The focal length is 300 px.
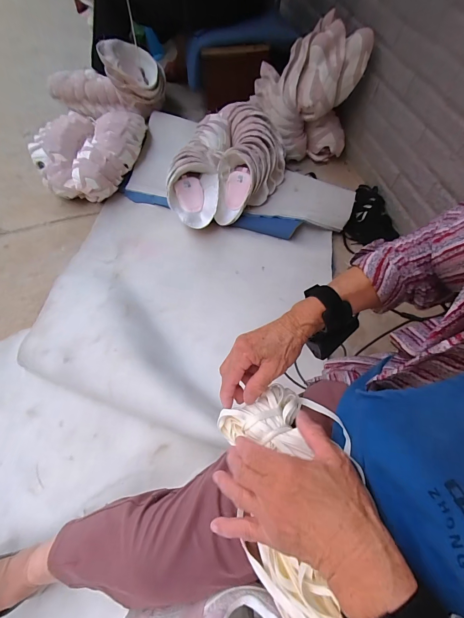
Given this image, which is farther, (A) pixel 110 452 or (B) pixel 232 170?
(B) pixel 232 170

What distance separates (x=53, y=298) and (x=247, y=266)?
0.57 meters

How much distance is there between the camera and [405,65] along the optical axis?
805mm

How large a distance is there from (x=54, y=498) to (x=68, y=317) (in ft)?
1.35

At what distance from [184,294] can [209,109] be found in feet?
3.49

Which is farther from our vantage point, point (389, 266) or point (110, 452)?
point (110, 452)

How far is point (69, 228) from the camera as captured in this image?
1.00 metres

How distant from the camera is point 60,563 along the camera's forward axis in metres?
0.42

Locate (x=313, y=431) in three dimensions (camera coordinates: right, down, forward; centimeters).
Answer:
(7.7, 11.5, 28.1)

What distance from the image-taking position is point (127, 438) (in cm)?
69.4

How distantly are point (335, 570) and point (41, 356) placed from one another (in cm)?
75.8

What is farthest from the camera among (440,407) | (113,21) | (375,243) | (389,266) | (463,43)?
(113,21)

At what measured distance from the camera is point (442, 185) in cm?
76.8

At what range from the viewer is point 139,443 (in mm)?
688

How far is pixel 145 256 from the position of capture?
0.97 meters

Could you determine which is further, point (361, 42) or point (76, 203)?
point (76, 203)

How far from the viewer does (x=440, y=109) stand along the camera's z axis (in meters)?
0.74

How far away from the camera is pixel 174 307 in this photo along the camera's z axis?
0.84 m

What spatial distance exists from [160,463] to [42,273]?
67.2 centimetres

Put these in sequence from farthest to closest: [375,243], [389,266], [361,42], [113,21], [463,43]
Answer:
[113,21] > [361,42] > [463,43] > [375,243] > [389,266]

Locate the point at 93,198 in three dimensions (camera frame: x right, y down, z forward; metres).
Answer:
(-0.474, -0.380, 1.028)

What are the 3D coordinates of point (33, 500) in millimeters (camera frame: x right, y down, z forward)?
(-411, 398, 622)

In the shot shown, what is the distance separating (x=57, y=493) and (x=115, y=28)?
5.493 feet
